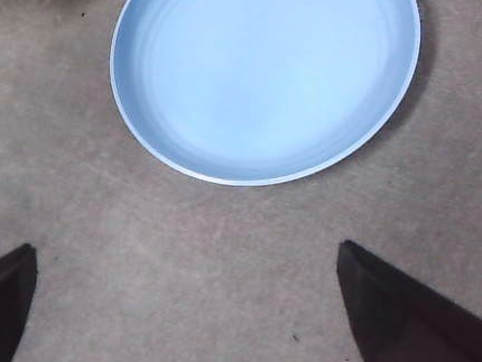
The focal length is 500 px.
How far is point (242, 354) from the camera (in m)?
0.288
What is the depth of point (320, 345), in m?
0.279
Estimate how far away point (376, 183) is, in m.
0.302
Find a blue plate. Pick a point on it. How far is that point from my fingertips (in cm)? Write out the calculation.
Where the fingertips would meet: pixel (191, 258), depth ≈ 12.3 cm
Blue plate: pixel (266, 46), depth ≈ 34.8 cm
Ahead = object depth − fingertip depth = 34.8 − 12.3 = 22.5 cm
Right of the fingertips ≈ 5.3 cm
Down from the fingertips ≈ -9.2 cm
Straight-line distance = √(ahead² + right² + down²) = √(22.5² + 5.3² + (-9.2)²) = 24.9 cm
